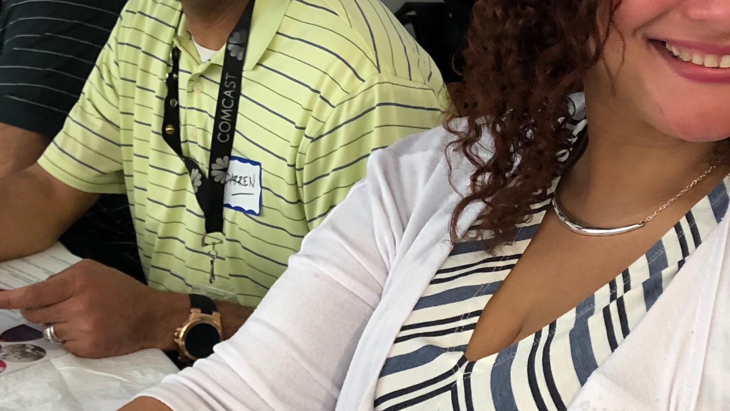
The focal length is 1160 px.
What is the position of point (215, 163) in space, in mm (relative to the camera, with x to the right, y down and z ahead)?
(-197, -55, 1525)

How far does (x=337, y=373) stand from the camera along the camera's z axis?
3.31ft

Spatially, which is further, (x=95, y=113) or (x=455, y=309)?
(x=95, y=113)

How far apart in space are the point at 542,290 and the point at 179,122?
0.79 metres

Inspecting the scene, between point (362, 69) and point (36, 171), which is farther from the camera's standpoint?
point (36, 171)

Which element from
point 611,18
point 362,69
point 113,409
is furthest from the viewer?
point 362,69

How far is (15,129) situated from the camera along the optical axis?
6.19 ft

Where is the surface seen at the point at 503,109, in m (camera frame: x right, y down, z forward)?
(0.11, -0.08, 0.99)

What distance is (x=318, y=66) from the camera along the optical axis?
1430mm

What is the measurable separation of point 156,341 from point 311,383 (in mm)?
334

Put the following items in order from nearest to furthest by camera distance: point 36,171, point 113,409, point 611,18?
1. point 611,18
2. point 113,409
3. point 36,171

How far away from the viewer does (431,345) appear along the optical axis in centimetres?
93

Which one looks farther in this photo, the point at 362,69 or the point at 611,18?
the point at 362,69

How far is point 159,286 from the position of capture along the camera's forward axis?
5.53 feet

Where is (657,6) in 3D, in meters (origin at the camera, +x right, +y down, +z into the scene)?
(0.20, -0.14, 0.84)

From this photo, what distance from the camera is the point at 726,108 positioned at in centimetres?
84

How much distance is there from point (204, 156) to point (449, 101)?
0.50 m

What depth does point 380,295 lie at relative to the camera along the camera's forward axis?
1016 mm

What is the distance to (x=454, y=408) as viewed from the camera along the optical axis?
0.89 m

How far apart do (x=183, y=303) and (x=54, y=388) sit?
8.9 inches

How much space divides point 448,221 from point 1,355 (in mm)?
507

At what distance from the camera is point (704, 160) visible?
901mm

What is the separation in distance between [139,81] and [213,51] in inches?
5.5
